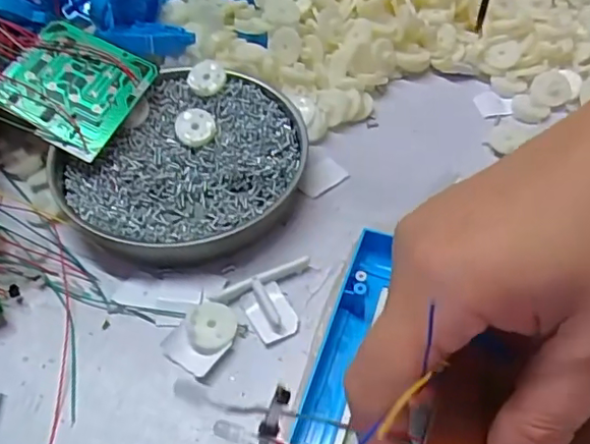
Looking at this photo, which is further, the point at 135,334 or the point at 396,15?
the point at 396,15

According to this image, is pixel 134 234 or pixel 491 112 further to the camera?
pixel 491 112

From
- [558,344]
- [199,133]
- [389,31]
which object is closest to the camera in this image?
[558,344]

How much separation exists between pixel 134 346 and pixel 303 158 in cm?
13.4

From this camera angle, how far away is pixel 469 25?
40.8cm

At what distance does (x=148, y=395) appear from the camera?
0.259 meters

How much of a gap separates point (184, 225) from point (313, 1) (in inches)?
7.09

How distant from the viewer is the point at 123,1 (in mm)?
382

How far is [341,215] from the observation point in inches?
12.73

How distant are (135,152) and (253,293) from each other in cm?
11.7

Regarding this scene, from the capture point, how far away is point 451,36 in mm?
390

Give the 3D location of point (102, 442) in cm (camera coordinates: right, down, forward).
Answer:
(-8.0, 9.1, 24.8)

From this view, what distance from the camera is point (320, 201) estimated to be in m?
0.330

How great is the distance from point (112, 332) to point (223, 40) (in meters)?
0.198

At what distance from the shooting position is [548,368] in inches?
6.61

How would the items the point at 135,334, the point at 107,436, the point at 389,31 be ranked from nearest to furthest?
the point at 107,436
the point at 135,334
the point at 389,31

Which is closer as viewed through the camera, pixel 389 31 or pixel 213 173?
pixel 213 173

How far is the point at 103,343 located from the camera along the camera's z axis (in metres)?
0.275

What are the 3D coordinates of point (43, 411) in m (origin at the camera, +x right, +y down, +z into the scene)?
(-0.108, 0.081, 0.256)

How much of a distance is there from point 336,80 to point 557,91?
135mm

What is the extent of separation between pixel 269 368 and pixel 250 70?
0.185 m

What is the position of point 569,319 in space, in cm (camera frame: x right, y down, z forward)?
(7.4, 2.6, 16.1)

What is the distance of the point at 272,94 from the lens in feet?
1.152
